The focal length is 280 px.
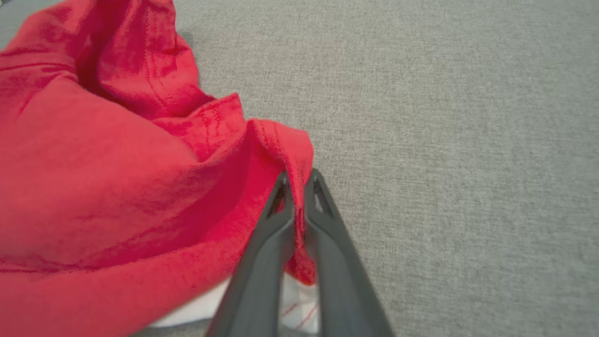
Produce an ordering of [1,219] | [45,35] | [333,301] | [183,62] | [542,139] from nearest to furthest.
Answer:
[333,301] → [1,219] → [45,35] → [542,139] → [183,62]

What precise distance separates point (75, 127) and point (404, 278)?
0.139m

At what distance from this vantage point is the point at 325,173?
12.8 centimetres

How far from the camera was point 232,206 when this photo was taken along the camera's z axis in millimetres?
116

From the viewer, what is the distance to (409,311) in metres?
0.103

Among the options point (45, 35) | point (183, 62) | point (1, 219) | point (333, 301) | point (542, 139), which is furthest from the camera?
point (183, 62)

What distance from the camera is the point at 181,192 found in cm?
10.4

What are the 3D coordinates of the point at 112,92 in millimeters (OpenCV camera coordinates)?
(-97, -39, 138)

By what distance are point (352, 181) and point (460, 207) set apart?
4.5cm

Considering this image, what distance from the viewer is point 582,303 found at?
0.333ft

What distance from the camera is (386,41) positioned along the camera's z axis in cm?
17.4

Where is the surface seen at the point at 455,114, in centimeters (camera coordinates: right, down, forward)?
(7.9, -2.8, 14.2)

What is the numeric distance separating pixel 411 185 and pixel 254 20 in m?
0.156

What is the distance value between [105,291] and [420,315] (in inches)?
4.47

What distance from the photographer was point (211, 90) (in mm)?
158

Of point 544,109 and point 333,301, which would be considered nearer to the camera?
point 333,301

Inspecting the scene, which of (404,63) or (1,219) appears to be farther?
(404,63)

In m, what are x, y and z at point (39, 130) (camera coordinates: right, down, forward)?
(-0.101, -0.015, 0.101)

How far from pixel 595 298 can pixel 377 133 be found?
0.334ft

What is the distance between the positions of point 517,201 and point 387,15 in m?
0.142

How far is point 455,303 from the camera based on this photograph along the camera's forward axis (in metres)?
0.103

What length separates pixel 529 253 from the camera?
0.110 m

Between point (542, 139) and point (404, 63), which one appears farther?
point (404, 63)
